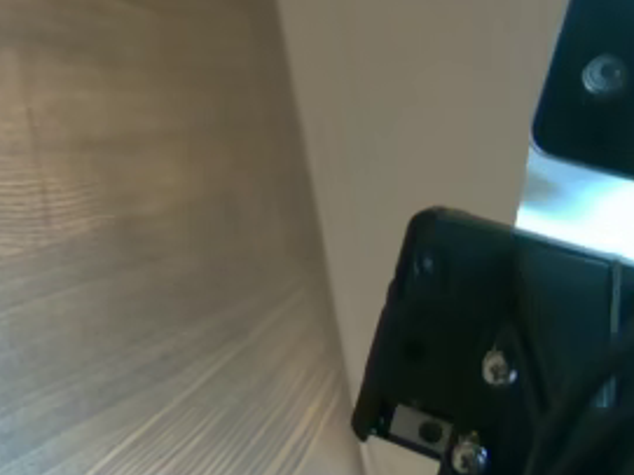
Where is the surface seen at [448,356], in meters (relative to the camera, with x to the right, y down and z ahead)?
(0.030, 0.027, 0.178)

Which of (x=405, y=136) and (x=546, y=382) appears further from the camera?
(x=405, y=136)

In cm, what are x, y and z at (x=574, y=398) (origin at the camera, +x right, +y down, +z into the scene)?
(3.9, 2.4, 11.9)

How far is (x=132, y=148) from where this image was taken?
46.8cm

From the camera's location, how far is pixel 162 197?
0.500 meters

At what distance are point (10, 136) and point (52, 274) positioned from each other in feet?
0.235

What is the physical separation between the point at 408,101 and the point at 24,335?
54.2cm

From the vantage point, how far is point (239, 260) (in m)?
0.610

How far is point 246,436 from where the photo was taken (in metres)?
0.577

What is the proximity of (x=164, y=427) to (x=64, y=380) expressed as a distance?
0.104 metres

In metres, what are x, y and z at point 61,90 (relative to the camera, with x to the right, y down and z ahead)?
(-0.140, -0.081, 0.403)

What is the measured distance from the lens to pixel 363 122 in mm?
813

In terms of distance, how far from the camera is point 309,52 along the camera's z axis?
81.2cm

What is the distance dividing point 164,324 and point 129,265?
52 millimetres

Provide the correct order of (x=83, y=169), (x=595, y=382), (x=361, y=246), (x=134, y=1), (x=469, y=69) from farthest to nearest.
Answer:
(x=361, y=246) > (x=469, y=69) > (x=134, y=1) > (x=83, y=169) > (x=595, y=382)

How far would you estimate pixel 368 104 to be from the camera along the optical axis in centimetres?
80.9

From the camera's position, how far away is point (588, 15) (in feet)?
0.502

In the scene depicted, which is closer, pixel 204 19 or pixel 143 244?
pixel 143 244

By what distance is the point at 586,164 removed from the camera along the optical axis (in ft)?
0.538

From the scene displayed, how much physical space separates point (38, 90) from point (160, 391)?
19.5 centimetres

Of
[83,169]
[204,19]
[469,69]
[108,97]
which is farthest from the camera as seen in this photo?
[469,69]

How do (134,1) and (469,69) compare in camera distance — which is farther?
(469,69)

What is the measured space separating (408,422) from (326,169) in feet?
2.151
